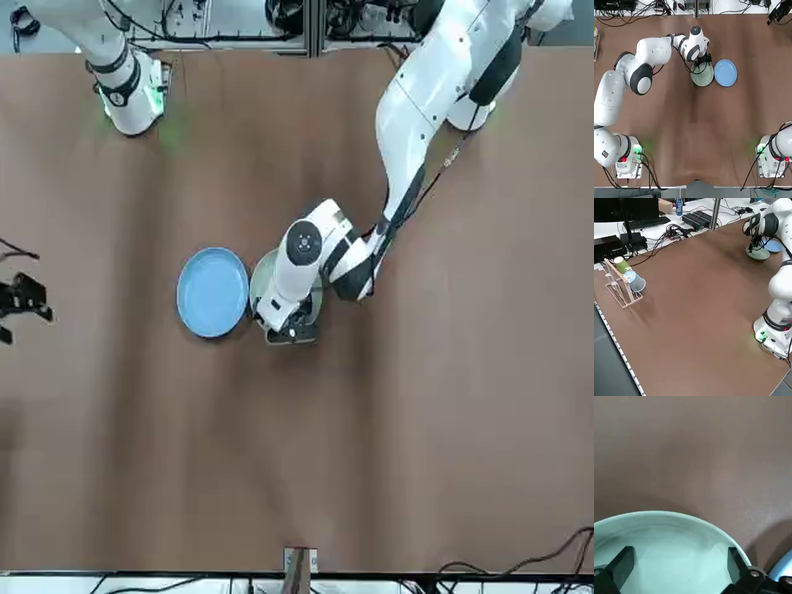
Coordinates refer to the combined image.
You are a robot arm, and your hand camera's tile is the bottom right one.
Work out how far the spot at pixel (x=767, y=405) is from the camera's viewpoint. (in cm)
15.2 cm
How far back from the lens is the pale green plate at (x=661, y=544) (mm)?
144 mm
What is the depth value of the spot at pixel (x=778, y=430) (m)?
0.158 m
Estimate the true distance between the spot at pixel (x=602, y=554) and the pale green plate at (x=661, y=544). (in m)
0.050 m
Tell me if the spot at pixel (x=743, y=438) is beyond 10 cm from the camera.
Yep
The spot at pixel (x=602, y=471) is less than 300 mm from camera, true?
Yep
